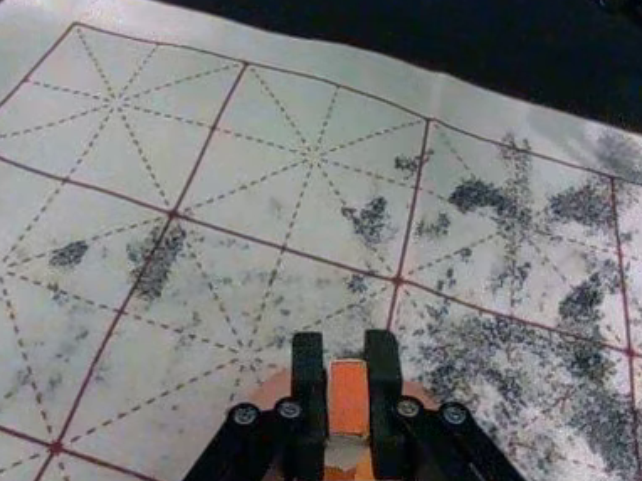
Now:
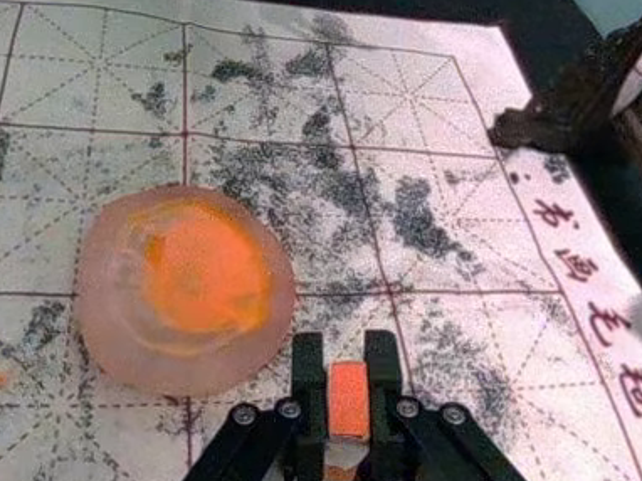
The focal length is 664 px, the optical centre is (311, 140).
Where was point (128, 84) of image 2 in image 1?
[342, 193]
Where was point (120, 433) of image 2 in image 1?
out of view
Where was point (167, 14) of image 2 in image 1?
[410, 103]
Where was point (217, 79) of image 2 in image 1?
[456, 206]
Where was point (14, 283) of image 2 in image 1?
[132, 455]
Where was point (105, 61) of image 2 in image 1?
[320, 155]
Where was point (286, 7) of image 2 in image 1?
[565, 115]
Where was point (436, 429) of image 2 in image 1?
on the gripper
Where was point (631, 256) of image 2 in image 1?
out of view
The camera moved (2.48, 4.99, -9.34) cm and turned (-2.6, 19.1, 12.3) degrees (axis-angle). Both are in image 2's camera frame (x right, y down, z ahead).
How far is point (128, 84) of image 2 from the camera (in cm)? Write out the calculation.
In image 1: (342, 193)
Lens distortion: small
Corrected for the turn = (342, 193) rotated by (2.6, -19.1, -12.3) degrees = (125, 181)
Disparity in y = 181 - 84 = 97 px
Pixels from centre = 181 - 140 = 41 px
Depth = (focal length * move down - pixels from centre * move ahead) / disparity = (664 * 4.99 - 41 * (-9.34)) / 97 = (3313.36 - (-382.94)) / 97 = 3696.3 / 97 = 38.1 cm
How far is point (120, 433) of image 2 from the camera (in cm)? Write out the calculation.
In image 1: out of view, so can't triangulate
Depth: about 25.5 cm
